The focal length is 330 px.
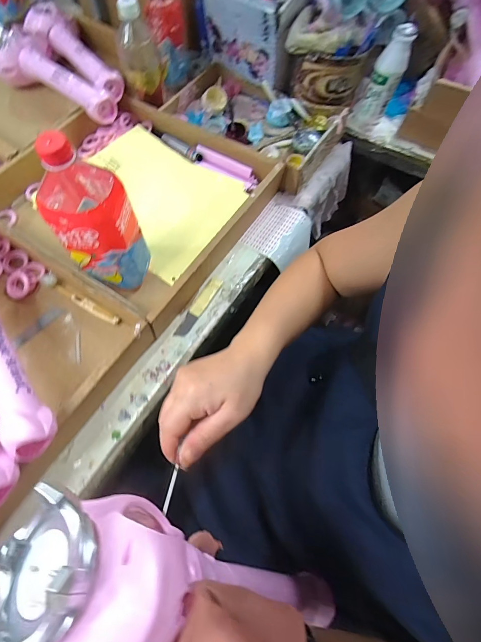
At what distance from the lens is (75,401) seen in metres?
0.352

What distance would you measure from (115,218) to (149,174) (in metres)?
0.253

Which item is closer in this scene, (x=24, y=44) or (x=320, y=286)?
(x=320, y=286)

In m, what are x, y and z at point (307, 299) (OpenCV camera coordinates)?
(0.073, -0.024, 0.379)

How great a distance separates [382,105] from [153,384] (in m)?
0.656

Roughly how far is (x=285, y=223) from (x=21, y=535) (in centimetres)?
51.0

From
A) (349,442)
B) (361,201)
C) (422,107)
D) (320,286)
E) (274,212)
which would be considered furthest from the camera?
(361,201)

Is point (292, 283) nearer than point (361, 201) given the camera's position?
Yes

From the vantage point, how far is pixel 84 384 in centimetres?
36.2

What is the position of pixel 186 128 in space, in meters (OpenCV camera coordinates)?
(-0.102, -0.352, 0.597)

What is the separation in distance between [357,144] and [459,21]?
0.254 metres

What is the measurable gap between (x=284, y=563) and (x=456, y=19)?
929 mm

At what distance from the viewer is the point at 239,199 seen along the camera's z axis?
56.6 centimetres

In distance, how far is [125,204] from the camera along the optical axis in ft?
1.211

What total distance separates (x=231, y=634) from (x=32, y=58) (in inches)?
34.20

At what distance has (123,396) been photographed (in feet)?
1.360

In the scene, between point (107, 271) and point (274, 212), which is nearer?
point (107, 271)

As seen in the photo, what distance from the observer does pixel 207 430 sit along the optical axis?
0.908 ft

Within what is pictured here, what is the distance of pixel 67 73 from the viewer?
563mm

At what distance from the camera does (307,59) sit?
1.932 feet

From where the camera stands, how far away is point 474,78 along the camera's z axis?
580mm

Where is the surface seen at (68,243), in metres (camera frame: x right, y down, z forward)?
(-0.205, -0.092, 0.375)

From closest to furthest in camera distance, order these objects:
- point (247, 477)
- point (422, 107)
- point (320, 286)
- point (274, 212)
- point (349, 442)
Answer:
point (349, 442)
point (320, 286)
point (247, 477)
point (274, 212)
point (422, 107)
